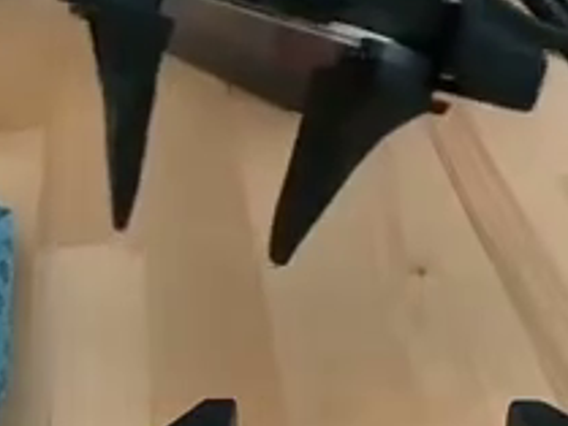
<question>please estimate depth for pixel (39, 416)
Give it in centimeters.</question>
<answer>35.6 centimeters.</answer>
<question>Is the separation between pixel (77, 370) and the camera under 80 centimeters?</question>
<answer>Yes.</answer>
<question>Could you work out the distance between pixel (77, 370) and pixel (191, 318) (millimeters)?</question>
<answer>59 millimeters.</answer>
